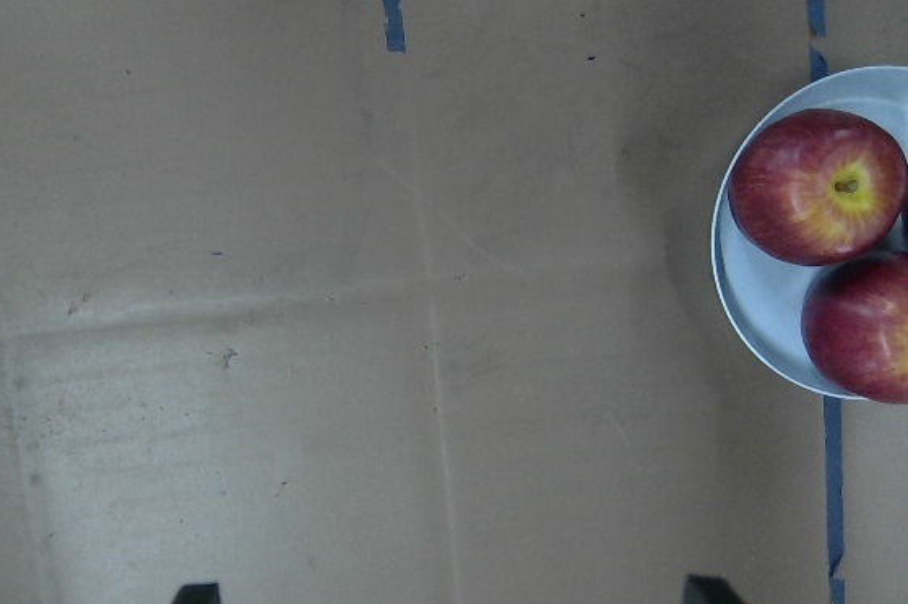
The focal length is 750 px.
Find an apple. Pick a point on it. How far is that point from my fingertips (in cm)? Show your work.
Where the fingertips would meet: pixel (448, 603), depth ≈ 16.0 cm
Apple: pixel (819, 181), depth ≈ 35.9 cm
Ahead = object depth - fingertip depth = 35.9 - 16.0 = 19.9 cm
Right of the fingertips ≈ 19.1 cm
Down from the fingertips ≈ -12.7 cm
Straight-line distance = sqrt(ahead^2 + right^2 + down^2) = sqrt(19.9^2 + 19.1^2 + (-12.7)^2) = 30.4 cm
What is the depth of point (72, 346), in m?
0.437
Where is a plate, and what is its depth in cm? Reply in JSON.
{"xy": [762, 289], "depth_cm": 42.5}
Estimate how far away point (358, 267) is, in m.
0.432
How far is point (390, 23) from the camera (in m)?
0.418
